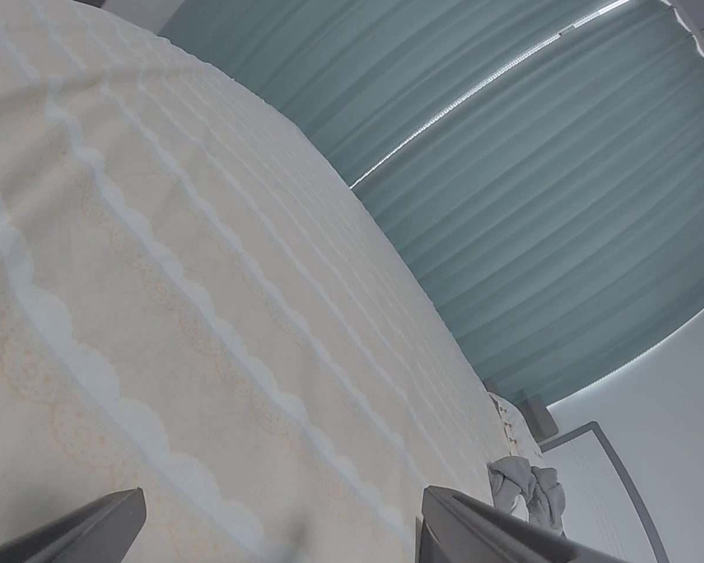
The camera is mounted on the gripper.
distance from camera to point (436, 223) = 157.6 centimetres
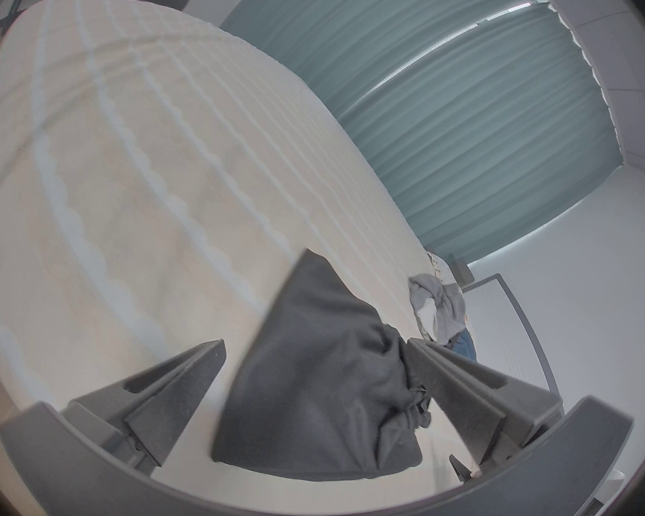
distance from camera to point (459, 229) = 151.8 centimetres
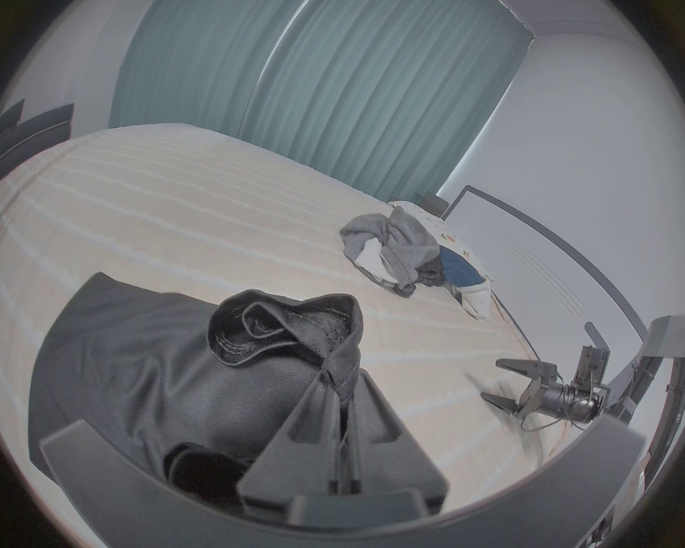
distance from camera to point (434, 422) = 19.0 centimetres
